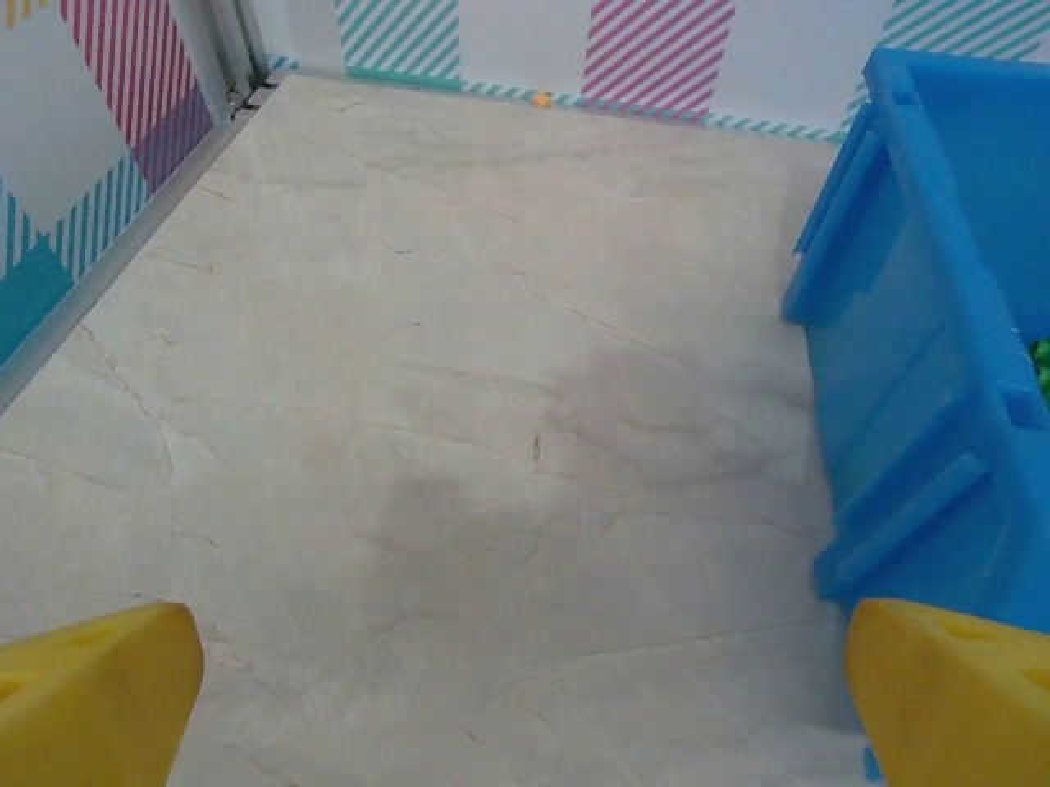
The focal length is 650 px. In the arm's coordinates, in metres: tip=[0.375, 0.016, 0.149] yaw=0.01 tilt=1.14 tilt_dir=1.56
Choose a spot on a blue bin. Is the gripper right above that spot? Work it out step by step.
Blue bin: pixel (921, 287)
Where the gripper would land: (497, 786)
Error right in the image ~ 0.125 m
Error up in the image ~ 0.117 m
Image right, in the arm's axes = (cos(yaw), sin(yaw)) = (cos(0.01), sin(0.01)) = (1.000, 0.010)
Image up, in the arm's axes = (-sin(yaw), cos(yaw)) = (-0.010, 1.000)
Move = error right * image right + error up * image up = 0.125 * (1.000, 0.010) + 0.117 * (-0.010, 1.000) = (0.124, 0.118) m
Target = tip + move = (0.375, 0.016) + (0.124, 0.118) = (0.499, 0.134) m
Length of the move = sqrt(0.124**2 + 0.118**2) = 0.171 m
Lined up (within 0.02 m)? 0.171 >= 0.02, so no
